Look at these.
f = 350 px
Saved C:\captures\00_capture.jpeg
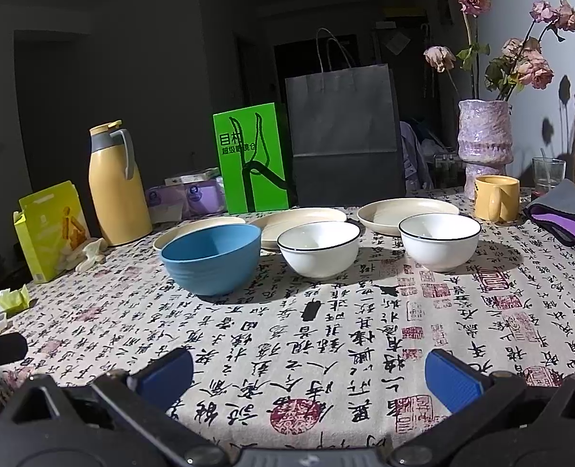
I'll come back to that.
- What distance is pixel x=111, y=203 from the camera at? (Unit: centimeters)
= 83.9
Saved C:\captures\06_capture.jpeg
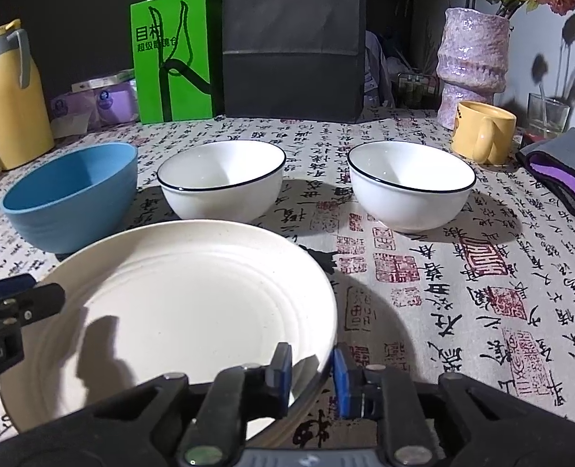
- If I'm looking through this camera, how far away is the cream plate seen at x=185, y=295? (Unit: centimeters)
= 21.4
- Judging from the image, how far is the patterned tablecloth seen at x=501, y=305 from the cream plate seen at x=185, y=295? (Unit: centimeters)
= 22.7
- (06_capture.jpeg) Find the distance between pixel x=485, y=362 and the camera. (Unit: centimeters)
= 19.0
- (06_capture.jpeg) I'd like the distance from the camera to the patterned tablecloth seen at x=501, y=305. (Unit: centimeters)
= 23.1
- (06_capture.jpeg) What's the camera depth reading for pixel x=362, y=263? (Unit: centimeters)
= 28.2
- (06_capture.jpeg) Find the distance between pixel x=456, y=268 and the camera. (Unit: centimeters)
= 27.4
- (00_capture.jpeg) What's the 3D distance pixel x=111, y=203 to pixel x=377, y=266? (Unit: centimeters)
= 68.4
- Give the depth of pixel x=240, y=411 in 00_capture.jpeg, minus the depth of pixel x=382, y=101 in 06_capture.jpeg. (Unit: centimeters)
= -100.4
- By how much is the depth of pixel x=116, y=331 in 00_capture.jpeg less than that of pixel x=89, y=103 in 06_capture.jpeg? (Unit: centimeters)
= 27.4
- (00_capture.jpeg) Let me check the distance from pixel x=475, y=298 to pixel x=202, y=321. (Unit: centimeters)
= 34.4
